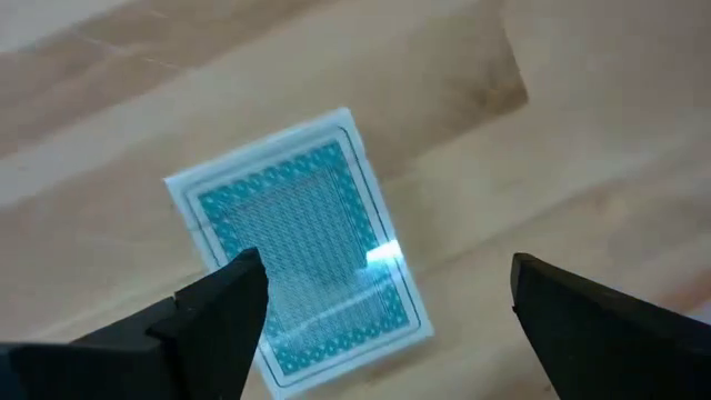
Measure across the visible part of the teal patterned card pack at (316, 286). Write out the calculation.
Actual size ≈ 9.6 cm
Edge pixels: (256, 143), (351, 369)
Size in the image = √((351 - 256)² + (369 - 143)²) = 245 px
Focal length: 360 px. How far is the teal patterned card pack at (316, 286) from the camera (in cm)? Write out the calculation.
Distance from the camera = focal length × actual size / size in the image = 360 × 9.6 / 245 = 14.1 cm
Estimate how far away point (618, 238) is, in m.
0.157
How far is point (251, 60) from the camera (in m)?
0.122
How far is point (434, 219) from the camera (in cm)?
14.2
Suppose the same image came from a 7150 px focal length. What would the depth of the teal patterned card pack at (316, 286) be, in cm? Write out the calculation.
Distance from the camera = focal length × actual size / size in the image = 7150 × 9.6 / 245 = 280.2 cm
